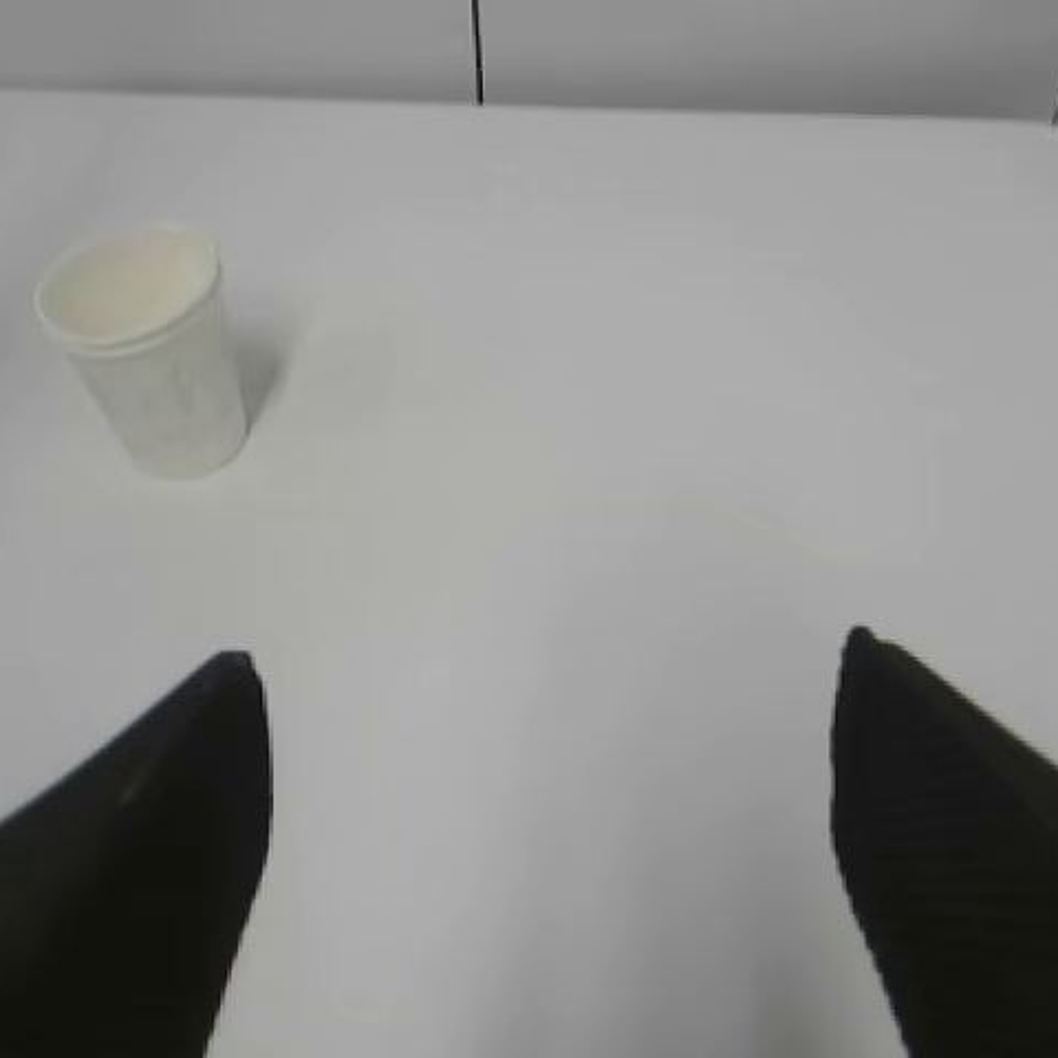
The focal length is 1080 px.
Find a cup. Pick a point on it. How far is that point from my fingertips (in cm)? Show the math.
Where the fingertips would meet: pixel (550, 716), depth ≈ 12.1 cm
Cup: pixel (146, 347), depth ≈ 42.5 cm
Forward = object depth - fingertip depth = 42.5 - 12.1 = 30.4 cm
Right of the fingertips ≈ -16.1 cm
Down from the fingertips ≈ -8.1 cm
Straight-line distance = √(forward² + right² + down²) = √(30.4² + (-16.1)² + (-8.1)²) = 35.3 cm
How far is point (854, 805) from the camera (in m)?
0.113
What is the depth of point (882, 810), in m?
0.106
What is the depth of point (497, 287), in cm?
58.8
